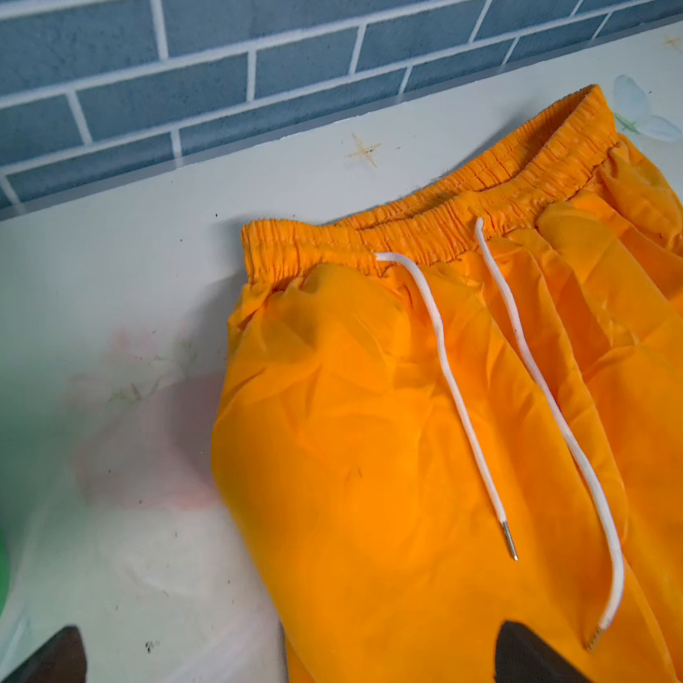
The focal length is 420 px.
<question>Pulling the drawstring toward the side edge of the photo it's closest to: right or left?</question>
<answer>right</answer>
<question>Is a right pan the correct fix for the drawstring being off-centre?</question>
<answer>yes</answer>
